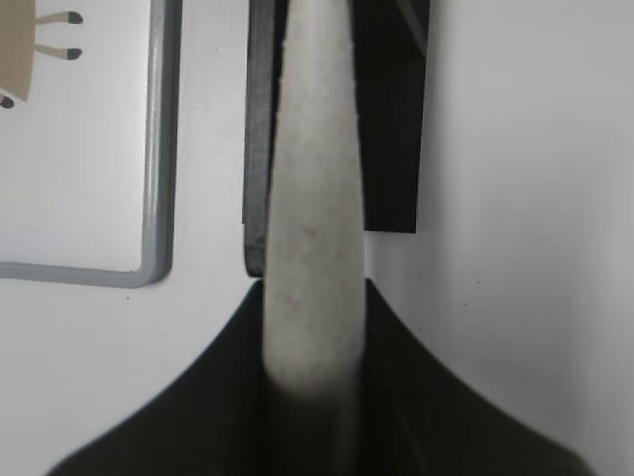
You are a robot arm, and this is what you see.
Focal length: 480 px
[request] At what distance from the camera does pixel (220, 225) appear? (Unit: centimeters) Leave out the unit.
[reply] 22.5
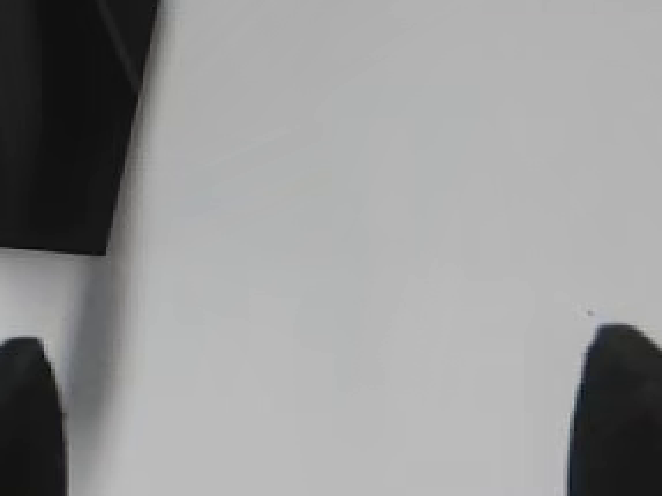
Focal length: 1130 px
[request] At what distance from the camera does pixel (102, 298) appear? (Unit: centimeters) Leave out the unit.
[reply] 39.4
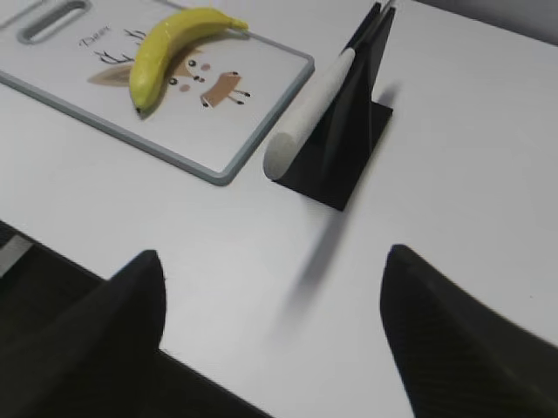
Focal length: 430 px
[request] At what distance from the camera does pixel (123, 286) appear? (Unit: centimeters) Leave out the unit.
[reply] 9.5
